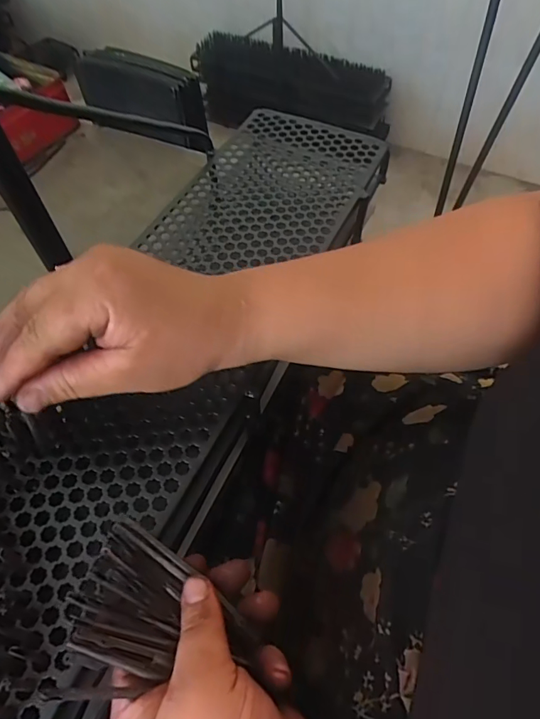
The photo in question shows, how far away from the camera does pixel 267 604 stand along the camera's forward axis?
9.40 inches

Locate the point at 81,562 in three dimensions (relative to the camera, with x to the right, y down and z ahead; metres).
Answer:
(-0.100, 0.108, 0.246)

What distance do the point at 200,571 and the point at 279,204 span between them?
0.291 metres

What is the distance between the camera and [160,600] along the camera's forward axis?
238 millimetres

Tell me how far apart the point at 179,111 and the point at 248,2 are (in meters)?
0.833

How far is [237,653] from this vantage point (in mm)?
236

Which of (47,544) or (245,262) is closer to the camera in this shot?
(47,544)

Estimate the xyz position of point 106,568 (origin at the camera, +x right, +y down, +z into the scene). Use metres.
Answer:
(-0.086, 0.110, 0.244)

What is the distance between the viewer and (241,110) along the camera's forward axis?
4.429 ft

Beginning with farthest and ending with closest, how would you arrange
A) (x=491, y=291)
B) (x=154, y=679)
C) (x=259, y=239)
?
(x=259, y=239)
(x=491, y=291)
(x=154, y=679)

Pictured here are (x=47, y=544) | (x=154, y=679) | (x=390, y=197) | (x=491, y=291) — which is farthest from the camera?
(x=390, y=197)

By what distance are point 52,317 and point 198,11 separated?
1371 mm

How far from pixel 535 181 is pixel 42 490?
1.579 metres

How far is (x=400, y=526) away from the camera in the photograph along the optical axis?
0.904 ft

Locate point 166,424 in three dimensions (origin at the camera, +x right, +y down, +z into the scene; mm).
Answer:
(-65, 41, 292)

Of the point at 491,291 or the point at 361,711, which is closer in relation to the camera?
the point at 361,711

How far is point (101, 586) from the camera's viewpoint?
239mm

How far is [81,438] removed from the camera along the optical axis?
0.932 feet

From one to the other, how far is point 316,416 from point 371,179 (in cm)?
24.8

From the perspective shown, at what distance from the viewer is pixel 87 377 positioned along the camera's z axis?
0.756 ft

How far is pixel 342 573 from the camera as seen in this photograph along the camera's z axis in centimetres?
28.8

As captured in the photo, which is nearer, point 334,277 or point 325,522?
point 334,277

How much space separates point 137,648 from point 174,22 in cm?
155.3
